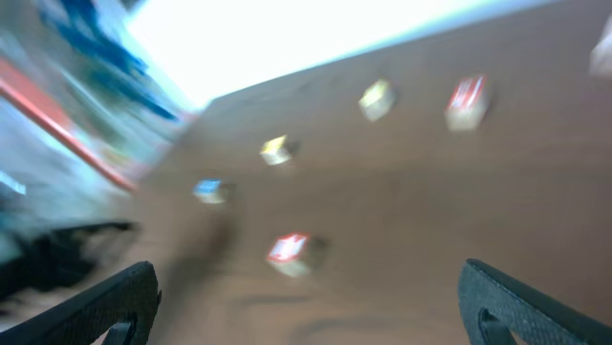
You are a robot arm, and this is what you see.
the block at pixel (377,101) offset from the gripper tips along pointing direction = 15.0 in
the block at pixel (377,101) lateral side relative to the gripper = right
